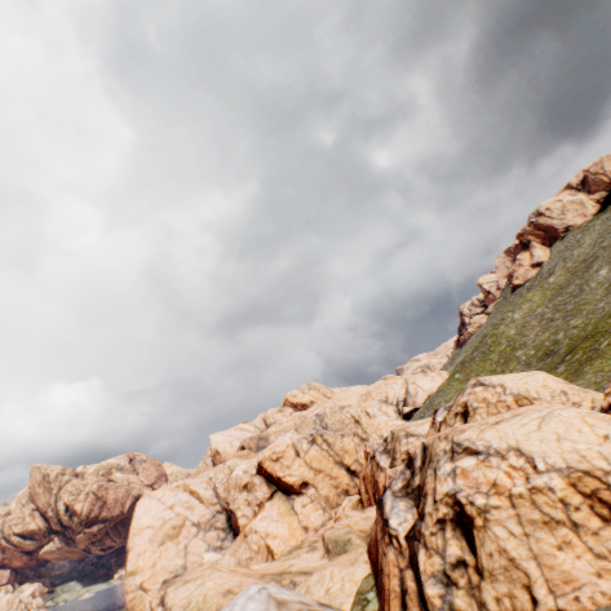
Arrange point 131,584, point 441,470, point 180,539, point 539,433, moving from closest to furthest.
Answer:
point 539,433 → point 441,470 → point 131,584 → point 180,539

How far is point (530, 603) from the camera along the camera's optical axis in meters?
12.2

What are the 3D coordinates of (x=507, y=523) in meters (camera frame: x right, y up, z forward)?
(6.75, -7.44, 13.60)

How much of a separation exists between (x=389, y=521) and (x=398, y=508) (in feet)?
2.82

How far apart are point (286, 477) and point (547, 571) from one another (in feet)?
184

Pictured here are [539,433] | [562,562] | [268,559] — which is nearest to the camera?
[562,562]

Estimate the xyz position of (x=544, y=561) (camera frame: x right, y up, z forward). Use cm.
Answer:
(738, -802, 1248)

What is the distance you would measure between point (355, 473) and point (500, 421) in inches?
2075

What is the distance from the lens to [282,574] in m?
30.4

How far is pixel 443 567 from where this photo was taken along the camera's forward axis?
47.8 feet

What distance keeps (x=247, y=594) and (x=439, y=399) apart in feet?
230

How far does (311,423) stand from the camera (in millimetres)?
70000

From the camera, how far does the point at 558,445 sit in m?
14.4

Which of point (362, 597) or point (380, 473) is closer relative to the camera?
point (362, 597)

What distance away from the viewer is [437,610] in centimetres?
1403

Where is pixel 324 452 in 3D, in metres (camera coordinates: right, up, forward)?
(3.02, -24.50, 65.88)

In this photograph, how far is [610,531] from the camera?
39.8 ft

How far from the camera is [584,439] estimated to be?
14182mm

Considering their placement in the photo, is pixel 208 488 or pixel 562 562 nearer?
pixel 562 562

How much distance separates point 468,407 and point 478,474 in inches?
644

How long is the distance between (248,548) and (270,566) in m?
25.6

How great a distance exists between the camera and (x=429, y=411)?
71562 mm

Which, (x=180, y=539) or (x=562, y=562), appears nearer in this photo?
(x=562, y=562)
